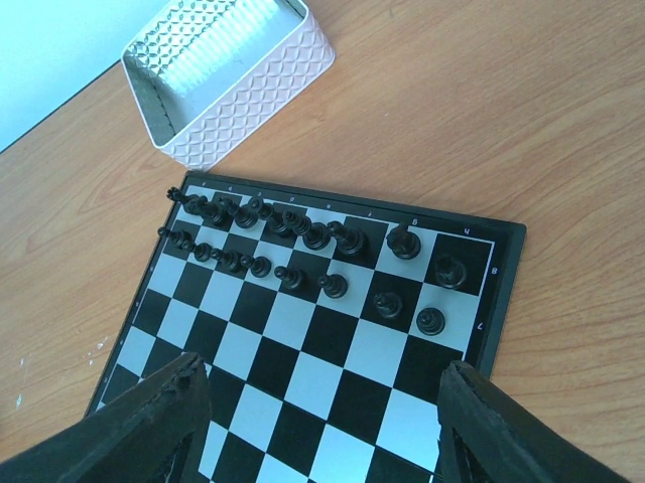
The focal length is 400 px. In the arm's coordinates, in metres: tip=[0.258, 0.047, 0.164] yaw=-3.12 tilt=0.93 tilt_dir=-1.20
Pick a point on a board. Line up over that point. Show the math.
Board: pixel (326, 384)
Going straight down, the gripper lands at: (443, 383)
Gap right in the picture ≈ -0.066 m
Gap up in the picture ≈ -0.001 m
Picture right, in the arm's axes = (cos(yaw), sin(yaw)) = (cos(-3.12), sin(-3.12)) = (-1.000, -0.022)
Picture up, in the arm's axes = (-sin(yaw), cos(yaw)) = (0.022, -1.000)
Move = gap right × picture right + gap up × picture up = -0.066 × (-1.000, -0.022) + (-0.001) × (0.022, -1.000) = (0.066, 0.002) m
Target = tip + move = (0.258, 0.047) + (0.066, 0.002) = (0.324, 0.049) m
Distance to move = √(0.066² + 0.002²) = 0.066 m
Lined up before moving (within 0.02 m)? 0.066 ≥ 0.02, so no
